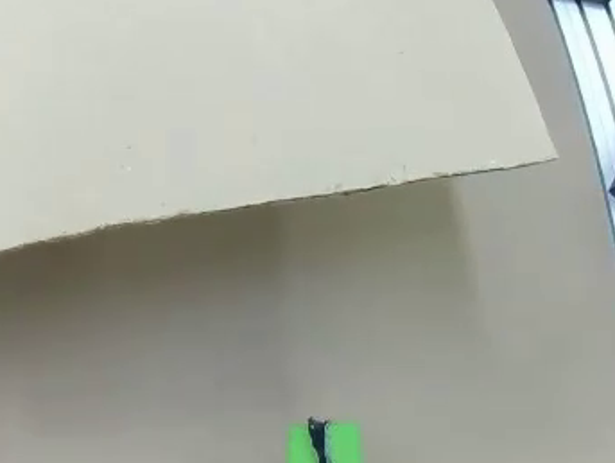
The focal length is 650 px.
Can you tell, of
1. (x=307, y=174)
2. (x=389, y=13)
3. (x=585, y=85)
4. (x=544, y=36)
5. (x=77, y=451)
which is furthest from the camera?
(x=585, y=85)

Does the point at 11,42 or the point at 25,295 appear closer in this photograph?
the point at 11,42

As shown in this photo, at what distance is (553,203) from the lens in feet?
1.049

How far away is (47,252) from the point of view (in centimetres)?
29.8

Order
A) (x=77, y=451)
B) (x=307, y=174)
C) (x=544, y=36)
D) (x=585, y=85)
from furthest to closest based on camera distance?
(x=585, y=85) > (x=544, y=36) > (x=77, y=451) > (x=307, y=174)

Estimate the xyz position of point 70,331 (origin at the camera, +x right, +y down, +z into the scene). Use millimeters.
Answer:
(-112, 46, 290)

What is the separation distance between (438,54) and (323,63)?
0.037 meters

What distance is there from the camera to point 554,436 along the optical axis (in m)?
0.293

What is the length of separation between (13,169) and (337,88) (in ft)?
0.327

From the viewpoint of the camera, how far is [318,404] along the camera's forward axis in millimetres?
290

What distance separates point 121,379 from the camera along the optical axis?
0.286m

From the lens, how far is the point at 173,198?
0.175 m

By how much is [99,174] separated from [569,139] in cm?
25.2

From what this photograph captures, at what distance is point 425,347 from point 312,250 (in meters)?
0.070

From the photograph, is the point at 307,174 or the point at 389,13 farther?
the point at 389,13

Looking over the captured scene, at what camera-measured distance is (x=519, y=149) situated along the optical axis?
188 millimetres

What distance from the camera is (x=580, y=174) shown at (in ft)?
1.064

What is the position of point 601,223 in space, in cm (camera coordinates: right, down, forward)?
(15.5, -0.6, 31.9)

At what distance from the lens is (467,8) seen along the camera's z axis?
20.9 cm

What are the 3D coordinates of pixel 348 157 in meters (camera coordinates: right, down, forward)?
(0.012, -0.021, 0.183)

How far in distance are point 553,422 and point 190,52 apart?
0.238m

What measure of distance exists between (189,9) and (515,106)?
109 millimetres
